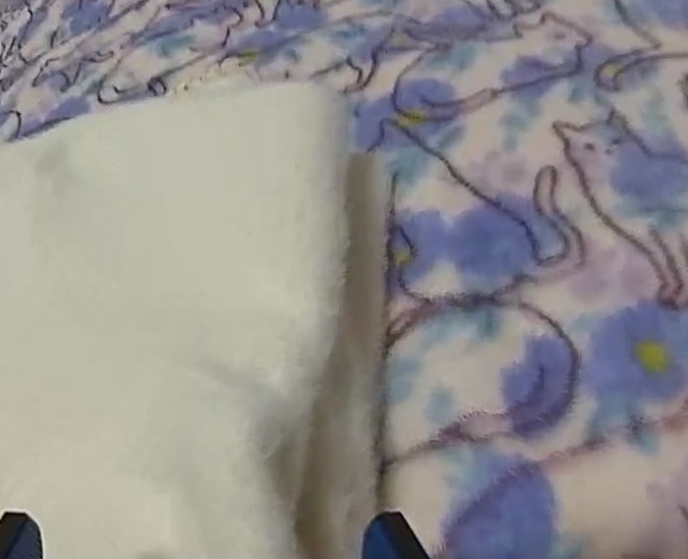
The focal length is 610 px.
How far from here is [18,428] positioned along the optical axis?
17.1 centimetres

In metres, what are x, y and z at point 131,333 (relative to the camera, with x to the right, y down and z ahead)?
(-0.069, 0.017, 0.186)

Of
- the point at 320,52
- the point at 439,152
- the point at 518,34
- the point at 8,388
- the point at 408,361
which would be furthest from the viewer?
the point at 320,52

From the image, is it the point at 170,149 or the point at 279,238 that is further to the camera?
the point at 170,149

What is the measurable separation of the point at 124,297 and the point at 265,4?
0.917 ft

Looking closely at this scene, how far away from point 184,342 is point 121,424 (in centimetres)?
3.2

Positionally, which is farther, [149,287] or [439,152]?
[439,152]

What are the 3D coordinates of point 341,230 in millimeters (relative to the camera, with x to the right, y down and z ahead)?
(-1, -17, 206)

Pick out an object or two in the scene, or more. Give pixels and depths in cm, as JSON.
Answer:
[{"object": "white garment", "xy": [102, 357], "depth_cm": 18.2}]

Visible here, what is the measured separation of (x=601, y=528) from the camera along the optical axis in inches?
6.27

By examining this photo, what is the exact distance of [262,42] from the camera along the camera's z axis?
14.39 inches

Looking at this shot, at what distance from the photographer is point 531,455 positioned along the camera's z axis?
0.181 metres

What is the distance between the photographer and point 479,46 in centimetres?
30.4

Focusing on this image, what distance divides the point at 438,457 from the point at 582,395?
52 millimetres

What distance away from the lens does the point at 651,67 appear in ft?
0.867

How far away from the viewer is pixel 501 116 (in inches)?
10.62

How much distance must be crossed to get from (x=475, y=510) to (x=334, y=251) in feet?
0.308

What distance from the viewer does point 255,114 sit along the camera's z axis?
0.233m
